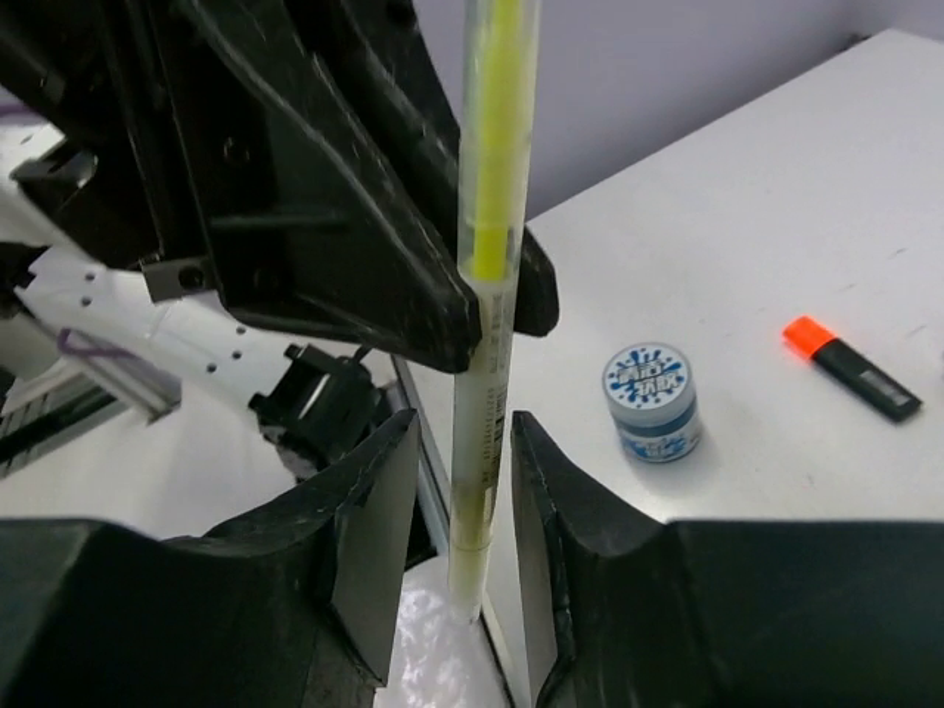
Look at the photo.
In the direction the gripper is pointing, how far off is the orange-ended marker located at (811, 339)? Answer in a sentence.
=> The along-axis distance from the fingertips to the orange-ended marker works out to 8.3 in.
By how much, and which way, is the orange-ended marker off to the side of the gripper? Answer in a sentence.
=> Seen from the wrist camera, the orange-ended marker is offset from the fingertips by 10.1 in to the right.
